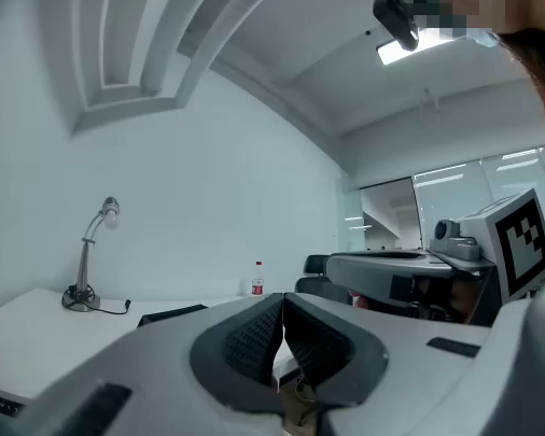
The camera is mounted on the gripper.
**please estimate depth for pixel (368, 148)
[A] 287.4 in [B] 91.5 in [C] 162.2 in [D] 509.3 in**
[B]

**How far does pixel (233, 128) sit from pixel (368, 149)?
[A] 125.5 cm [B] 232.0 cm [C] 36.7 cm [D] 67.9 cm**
[B]

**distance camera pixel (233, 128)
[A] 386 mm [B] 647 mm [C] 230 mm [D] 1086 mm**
[D]

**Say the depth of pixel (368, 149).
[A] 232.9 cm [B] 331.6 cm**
[A]

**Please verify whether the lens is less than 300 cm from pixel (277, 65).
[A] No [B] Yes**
[B]

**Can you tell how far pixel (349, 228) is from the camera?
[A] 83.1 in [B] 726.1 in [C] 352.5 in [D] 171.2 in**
[A]

